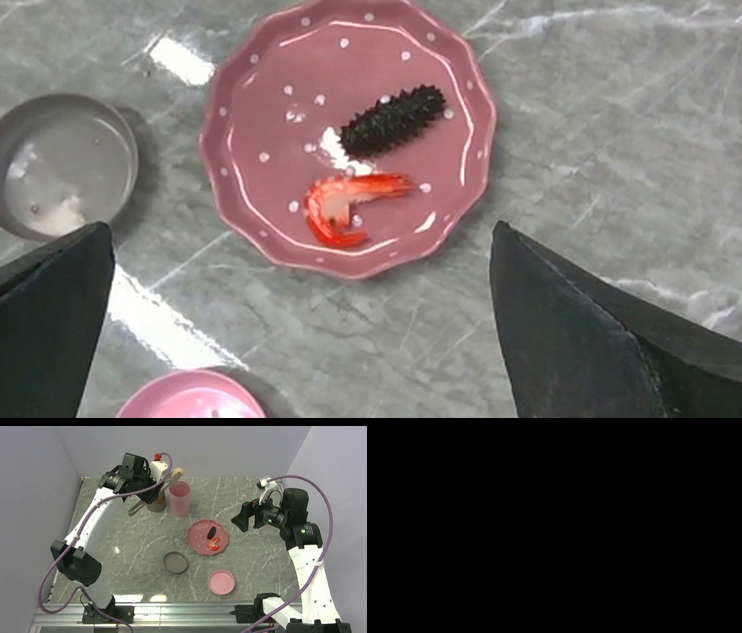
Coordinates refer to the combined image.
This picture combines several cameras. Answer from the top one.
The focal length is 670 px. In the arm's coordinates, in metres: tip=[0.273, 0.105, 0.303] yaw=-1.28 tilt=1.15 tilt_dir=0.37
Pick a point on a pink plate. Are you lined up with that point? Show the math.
Pink plate: at (259, 102)
Going straight down, the gripper lands at: (400, 306)
Offset right in the picture ≈ -0.094 m
Offset up in the picture ≈ 0.140 m
Picture right, in the arm's axes = (cos(yaw), sin(yaw)) = (cos(-1.28), sin(-1.28)) = (0.287, -0.958)
Picture up, in the arm's axes = (-sin(yaw), cos(yaw)) = (0.958, 0.287)
Move = offset right * picture right + offset up * picture up = -0.094 * (0.287, -0.958) + 0.140 * (0.958, 0.287) = (0.107, 0.130) m
Goal = tip + move = (0.273, 0.105) + (0.107, 0.130) = (0.380, 0.235) m
Length of the move = sqrt(0.107^2 + 0.130^2) = 0.168 m
Lined up (within 0.02 m)? 0.168 >= 0.02, so no
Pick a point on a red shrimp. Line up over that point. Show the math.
Red shrimp: at (330, 199)
Going straight down, the gripper lands at: (400, 306)
Offset right in the picture ≈ -0.042 m
Offset up in the picture ≈ 0.067 m
Picture right, in the arm's axes = (cos(yaw), sin(yaw)) = (cos(-1.28), sin(-1.28)) = (0.287, -0.958)
Picture up, in the arm's axes = (-sin(yaw), cos(yaw)) = (0.958, 0.287)
Move = offset right * picture right + offset up * picture up = -0.042 * (0.287, -0.958) + 0.067 * (0.958, 0.287) = (0.052, 0.059) m
Goal = tip + move = (0.273, 0.105) + (0.052, 0.059) = (0.325, 0.164) m
Length of the move = sqrt(0.052^2 + 0.059^2) = 0.079 m
Lined up to begin with (within 0.02 m)? 0.079 >= 0.02, so no
